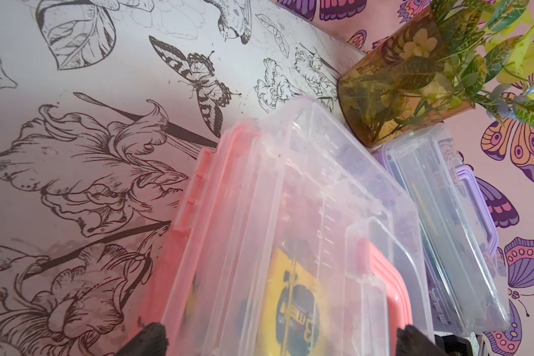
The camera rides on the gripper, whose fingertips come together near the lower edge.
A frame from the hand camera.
(1) How big is the gap between the gripper tips and the lid at <422, 160> in centimeters? Just the number.
Solution: 31.3
(2) How big is the gap between the gripper tips and the purple handle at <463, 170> in centimeters? Just the number.
Solution: 38.7
